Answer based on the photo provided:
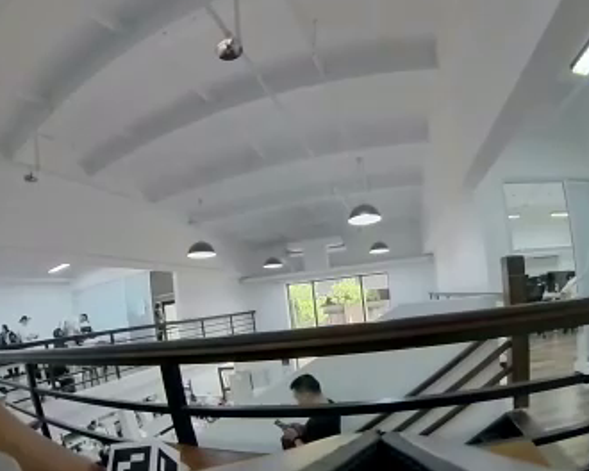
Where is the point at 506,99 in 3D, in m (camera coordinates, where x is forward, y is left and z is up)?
(1.369, -1.252, 0.979)

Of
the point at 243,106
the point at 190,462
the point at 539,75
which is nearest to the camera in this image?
the point at 190,462

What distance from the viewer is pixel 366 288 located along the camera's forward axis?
5.13 metres

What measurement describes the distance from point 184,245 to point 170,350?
18.677 ft

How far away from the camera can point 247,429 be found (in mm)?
2192

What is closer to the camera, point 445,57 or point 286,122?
point 445,57

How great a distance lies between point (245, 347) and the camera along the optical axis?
75.0cm

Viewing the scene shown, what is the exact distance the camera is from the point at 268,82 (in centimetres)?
367.7

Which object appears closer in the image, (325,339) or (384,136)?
(325,339)

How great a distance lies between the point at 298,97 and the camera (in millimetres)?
3894

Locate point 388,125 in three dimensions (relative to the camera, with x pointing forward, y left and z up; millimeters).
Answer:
(4411, -1473, 1920)

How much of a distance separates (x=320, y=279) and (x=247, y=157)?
8.930 feet

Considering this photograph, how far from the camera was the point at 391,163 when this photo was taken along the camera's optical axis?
5255mm

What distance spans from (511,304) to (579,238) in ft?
7.58

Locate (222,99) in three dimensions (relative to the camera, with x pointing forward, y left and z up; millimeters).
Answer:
(3973, 1084, 1950)

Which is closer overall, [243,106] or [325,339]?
[325,339]

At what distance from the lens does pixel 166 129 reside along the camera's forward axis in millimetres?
4412

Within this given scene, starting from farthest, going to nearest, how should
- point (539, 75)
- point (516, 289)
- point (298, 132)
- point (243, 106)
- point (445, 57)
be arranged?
1. point (298, 132)
2. point (243, 106)
3. point (445, 57)
4. point (516, 289)
5. point (539, 75)

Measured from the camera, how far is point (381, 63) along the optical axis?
3243 millimetres

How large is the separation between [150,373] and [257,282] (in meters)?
2.94

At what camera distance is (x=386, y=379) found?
2.00 meters

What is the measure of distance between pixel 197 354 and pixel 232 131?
4335mm

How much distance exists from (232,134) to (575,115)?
5.07m
